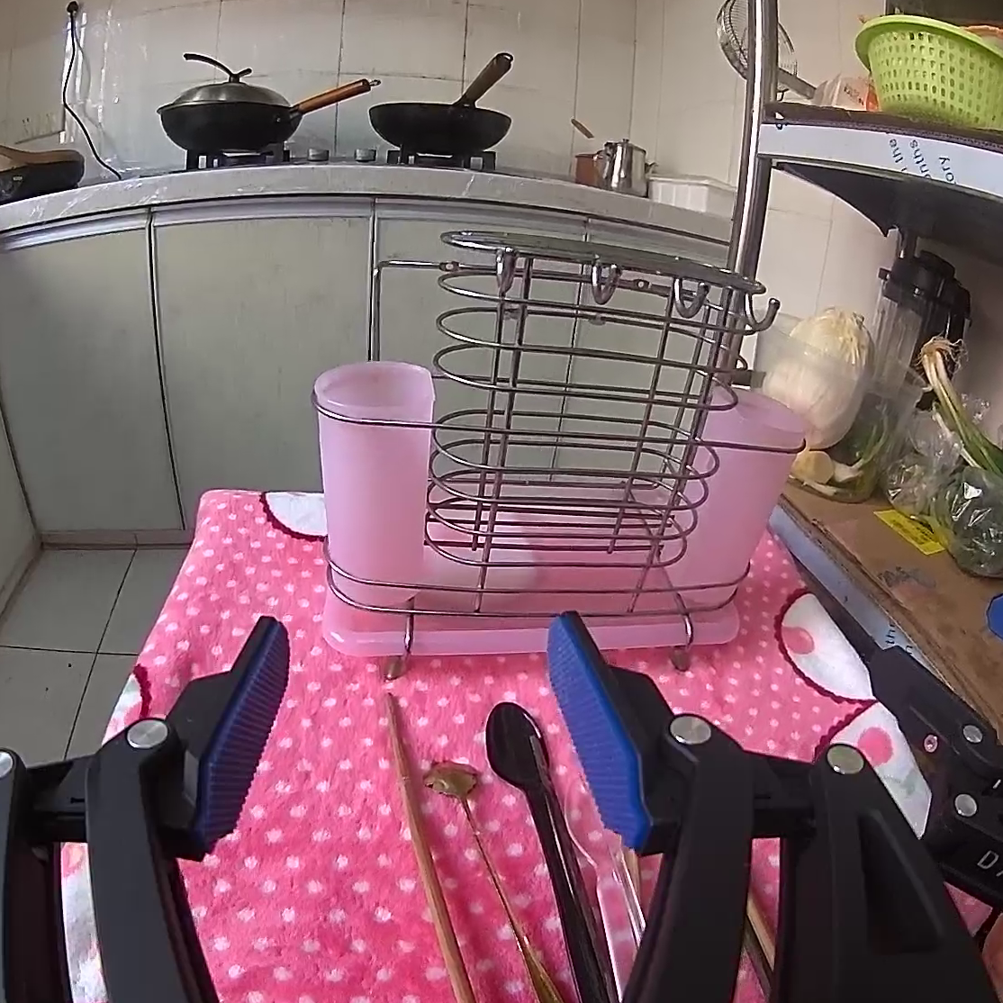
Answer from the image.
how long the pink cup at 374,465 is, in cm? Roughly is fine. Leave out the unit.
14

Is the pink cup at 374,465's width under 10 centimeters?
yes

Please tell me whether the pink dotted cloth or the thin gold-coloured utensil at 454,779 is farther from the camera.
thin gold-coloured utensil

